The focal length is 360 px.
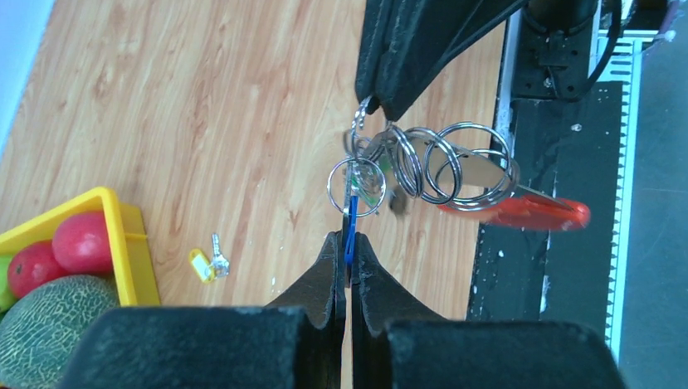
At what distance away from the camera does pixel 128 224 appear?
1.434ft

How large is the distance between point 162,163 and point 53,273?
17.5 centimetres

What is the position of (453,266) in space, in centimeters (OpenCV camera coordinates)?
(11.3, 7.4, 36.5)

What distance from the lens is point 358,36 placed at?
44.6cm

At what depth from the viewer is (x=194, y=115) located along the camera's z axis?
48.6 centimetres

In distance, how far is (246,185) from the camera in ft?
1.457

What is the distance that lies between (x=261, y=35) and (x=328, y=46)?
99mm

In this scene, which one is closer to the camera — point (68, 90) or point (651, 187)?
point (651, 187)

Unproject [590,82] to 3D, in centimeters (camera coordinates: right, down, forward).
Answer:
(25.0, -11.4, 35.6)

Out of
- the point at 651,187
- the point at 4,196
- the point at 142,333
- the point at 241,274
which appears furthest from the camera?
the point at 4,196

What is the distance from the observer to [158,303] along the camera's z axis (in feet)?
1.432

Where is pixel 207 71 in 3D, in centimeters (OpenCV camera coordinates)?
(-18.6, -16.8, 49.4)

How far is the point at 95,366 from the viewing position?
30 mm

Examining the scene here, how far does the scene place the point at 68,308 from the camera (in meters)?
0.352

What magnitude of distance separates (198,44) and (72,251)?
0.311 metres

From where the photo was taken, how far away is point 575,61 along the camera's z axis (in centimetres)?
36.3

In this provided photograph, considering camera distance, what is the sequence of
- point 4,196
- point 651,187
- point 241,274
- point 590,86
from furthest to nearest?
point 4,196 → point 241,274 → point 590,86 → point 651,187

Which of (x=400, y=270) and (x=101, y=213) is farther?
(x=101, y=213)

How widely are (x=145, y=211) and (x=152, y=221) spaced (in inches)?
0.72

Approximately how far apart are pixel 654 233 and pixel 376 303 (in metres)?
0.371

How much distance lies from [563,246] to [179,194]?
17.54 inches

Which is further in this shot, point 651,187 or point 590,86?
point 590,86

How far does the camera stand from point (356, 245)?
0.126 meters
